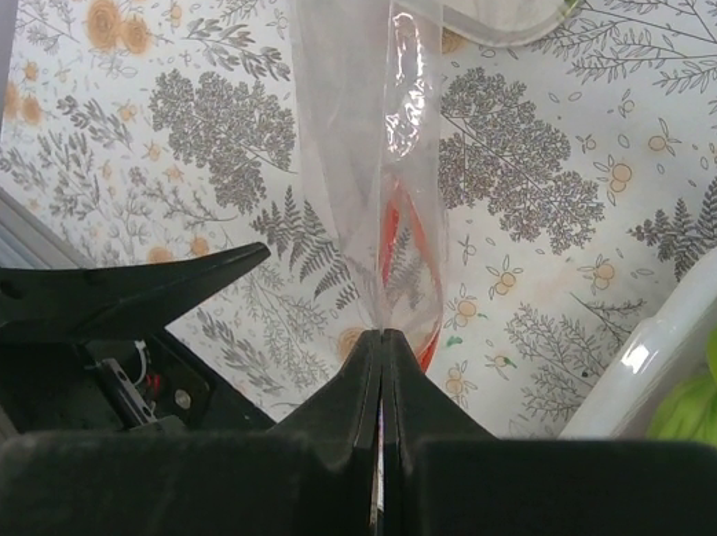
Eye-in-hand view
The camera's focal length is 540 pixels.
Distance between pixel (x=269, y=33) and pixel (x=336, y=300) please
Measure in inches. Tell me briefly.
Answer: Between pixel (x=269, y=33) and pixel (x=336, y=300), the distance is 8.1 inches.
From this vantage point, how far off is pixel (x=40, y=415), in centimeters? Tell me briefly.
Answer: The depth of pixel (x=40, y=415) is 17.2 centimeters.
